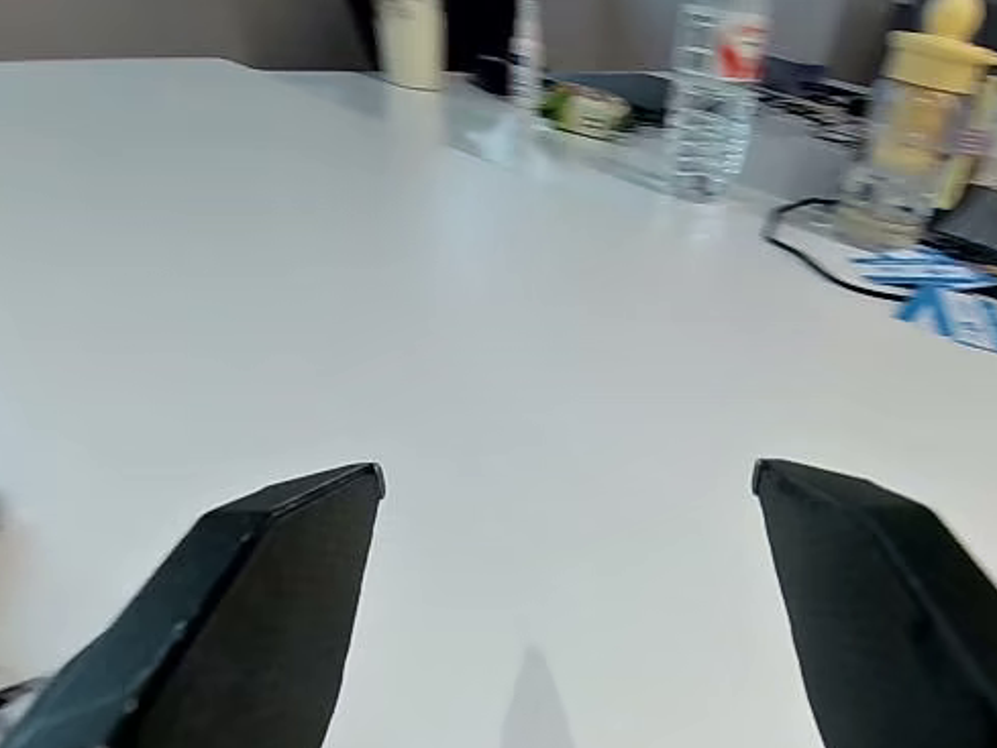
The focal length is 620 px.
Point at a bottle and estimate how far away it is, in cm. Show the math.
Position in the image: (722, 37)
Opposite edges: (676, 49), (761, 62)
Span in the image = sqrt((761 - 676)**2 + (62 - 49)**2) = 86 px
Actual span ~ 7.8 cm
Distance from the camera = focal length * actual span / span in the image = 620 * 7.8 / 86 = 56.2 cm
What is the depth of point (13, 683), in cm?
14.9
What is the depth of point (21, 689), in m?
0.147
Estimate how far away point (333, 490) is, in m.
0.085
